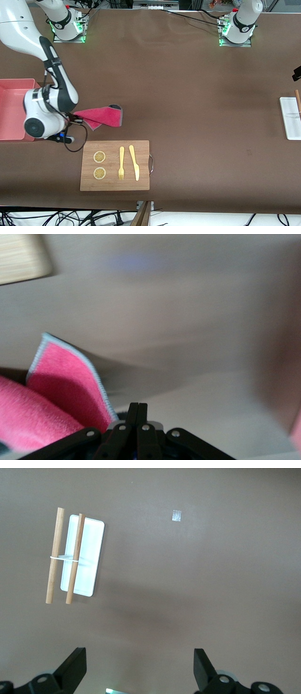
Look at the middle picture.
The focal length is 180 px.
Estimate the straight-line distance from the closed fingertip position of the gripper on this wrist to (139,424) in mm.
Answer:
40

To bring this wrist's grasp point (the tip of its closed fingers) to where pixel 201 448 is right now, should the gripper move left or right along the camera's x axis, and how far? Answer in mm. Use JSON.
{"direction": "right", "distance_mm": 37}

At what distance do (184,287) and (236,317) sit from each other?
0.06m

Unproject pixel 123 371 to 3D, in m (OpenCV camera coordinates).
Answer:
(-0.032, 0.027, 0.204)

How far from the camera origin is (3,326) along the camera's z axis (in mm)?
170

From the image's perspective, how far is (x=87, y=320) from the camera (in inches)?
6.76

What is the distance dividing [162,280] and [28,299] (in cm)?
11.9

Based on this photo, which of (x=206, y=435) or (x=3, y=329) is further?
(x=206, y=435)

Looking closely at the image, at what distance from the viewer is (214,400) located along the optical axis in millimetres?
237

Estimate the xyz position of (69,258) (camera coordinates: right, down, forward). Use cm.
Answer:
(-6.6, -7.1, 14.5)

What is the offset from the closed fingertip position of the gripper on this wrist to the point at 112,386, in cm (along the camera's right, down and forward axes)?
(-3.6, -1.4, 5.0)

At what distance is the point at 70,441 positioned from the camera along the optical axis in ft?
0.33

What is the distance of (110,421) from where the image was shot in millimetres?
189

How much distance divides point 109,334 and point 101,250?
74 millimetres

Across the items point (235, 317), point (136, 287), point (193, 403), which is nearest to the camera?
point (136, 287)

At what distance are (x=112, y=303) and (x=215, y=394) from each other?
167 mm

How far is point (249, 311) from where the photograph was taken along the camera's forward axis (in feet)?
0.58

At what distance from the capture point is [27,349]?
0.600 feet

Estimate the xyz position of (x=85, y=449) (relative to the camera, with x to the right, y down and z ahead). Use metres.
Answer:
(-0.037, 0.057, 0.101)

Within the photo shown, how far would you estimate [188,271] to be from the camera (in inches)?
6.12

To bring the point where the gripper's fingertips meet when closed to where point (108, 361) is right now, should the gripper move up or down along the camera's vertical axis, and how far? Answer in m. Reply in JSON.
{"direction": "up", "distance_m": 0.045}

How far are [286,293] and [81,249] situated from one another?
0.612 ft

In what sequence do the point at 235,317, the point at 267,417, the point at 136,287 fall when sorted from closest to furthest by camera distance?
the point at 136,287 → the point at 235,317 → the point at 267,417

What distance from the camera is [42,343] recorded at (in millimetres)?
181

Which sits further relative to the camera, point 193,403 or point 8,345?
point 193,403

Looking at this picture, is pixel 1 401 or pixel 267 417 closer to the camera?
pixel 1 401

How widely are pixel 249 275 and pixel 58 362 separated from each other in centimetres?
20.3
